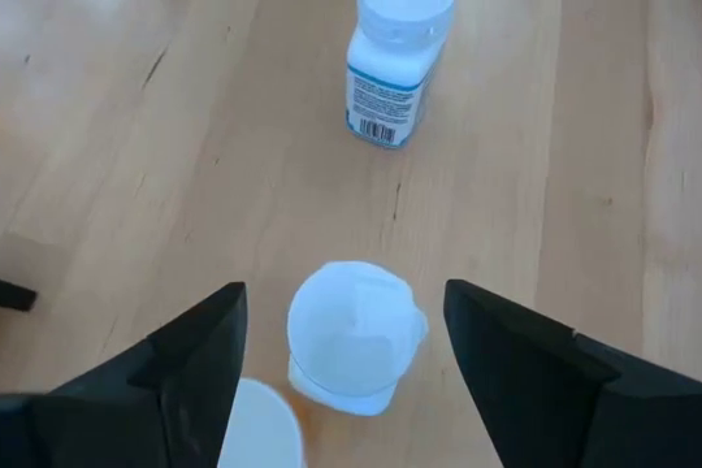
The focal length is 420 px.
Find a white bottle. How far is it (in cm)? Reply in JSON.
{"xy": [398, 40], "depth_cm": 16.7}
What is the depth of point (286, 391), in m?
0.20
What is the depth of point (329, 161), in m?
0.23
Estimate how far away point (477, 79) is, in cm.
24.4
